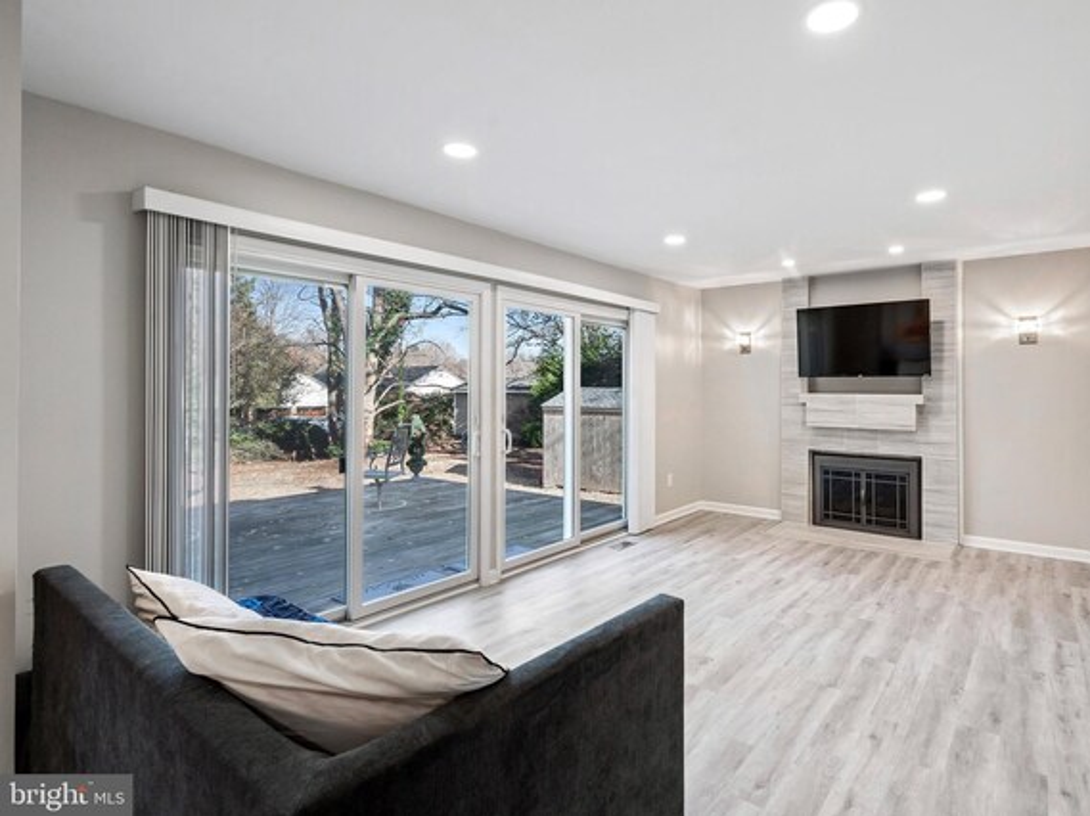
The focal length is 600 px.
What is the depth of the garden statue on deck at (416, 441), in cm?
378.5
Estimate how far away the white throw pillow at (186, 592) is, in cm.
151.0
